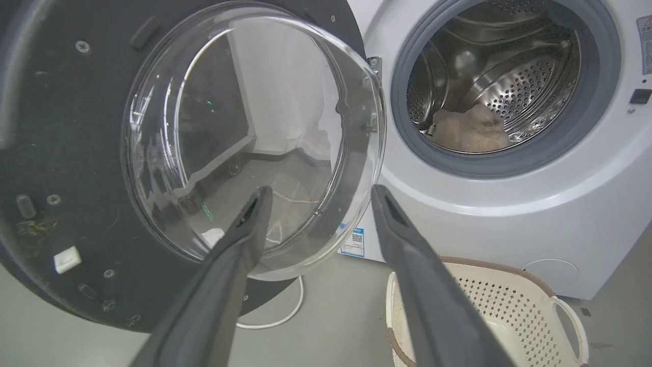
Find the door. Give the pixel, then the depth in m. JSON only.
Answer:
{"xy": [65, 152], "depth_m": 0.163}

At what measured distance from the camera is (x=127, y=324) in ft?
0.73

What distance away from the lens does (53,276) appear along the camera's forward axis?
173mm

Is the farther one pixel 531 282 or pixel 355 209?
pixel 531 282

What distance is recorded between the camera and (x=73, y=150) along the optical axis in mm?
166

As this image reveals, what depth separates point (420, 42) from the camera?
0.41m

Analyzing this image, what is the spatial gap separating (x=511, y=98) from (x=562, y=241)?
39.7 cm

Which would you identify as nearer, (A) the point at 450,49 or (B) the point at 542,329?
(B) the point at 542,329

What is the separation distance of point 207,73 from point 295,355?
1.898 feet

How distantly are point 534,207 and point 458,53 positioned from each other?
0.48 metres

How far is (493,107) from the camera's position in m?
0.70

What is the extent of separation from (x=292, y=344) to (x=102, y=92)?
1.932 ft

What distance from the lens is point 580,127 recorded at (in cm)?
39.0

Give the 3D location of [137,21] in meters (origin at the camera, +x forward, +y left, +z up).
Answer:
(0.175, 0.139, 0.117)

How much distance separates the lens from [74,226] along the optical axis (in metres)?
0.18

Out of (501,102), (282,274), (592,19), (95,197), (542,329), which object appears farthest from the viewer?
(501,102)

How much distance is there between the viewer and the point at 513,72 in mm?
652

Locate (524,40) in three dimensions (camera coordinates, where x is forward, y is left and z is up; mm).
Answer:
(599, -501, 349)
